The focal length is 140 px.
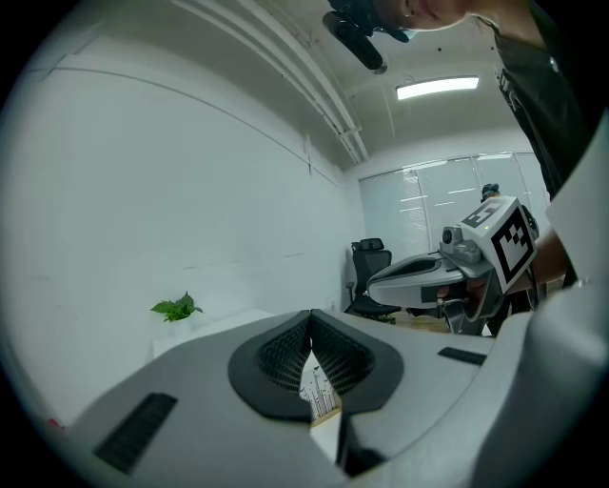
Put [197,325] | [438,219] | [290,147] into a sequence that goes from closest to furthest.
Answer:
[197,325], [290,147], [438,219]

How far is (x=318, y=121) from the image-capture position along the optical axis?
75.52 inches

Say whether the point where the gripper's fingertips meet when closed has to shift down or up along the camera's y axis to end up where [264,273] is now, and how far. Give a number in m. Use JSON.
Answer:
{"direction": "down", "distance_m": 0.150}

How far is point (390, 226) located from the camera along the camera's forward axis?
82.97 inches

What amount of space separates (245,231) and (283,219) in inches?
13.93

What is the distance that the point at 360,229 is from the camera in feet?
7.68

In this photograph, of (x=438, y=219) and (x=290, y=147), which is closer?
(x=290, y=147)

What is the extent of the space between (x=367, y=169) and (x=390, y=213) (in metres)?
0.87

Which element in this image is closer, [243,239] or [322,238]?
[243,239]

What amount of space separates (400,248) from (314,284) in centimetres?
157.3

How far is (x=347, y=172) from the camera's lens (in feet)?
7.89

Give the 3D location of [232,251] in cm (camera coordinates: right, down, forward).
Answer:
(-43.0, 4.7, 77.9)

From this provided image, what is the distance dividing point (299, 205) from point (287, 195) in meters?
0.16

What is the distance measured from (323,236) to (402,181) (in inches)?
65.78

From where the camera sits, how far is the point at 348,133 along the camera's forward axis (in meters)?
1.58

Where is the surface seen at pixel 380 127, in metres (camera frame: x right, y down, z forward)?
(1.337, -2.120, 2.039)

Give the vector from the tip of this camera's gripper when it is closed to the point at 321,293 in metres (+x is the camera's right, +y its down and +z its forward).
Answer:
(0.145, 0.482, 1.379)

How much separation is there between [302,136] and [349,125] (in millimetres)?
630

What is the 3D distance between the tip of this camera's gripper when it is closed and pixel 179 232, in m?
0.76

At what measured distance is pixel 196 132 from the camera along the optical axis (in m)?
0.59

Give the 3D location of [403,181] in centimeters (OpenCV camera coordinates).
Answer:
(155.3, -98.7, 194.8)

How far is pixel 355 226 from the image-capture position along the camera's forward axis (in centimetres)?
238.3

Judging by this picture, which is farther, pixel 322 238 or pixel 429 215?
pixel 429 215

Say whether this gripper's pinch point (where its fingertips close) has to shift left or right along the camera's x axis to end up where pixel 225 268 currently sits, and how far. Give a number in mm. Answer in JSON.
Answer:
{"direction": "left", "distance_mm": 458}

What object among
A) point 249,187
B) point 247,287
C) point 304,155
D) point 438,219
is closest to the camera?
point 247,287

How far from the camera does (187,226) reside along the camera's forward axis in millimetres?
585

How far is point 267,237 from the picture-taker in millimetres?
997
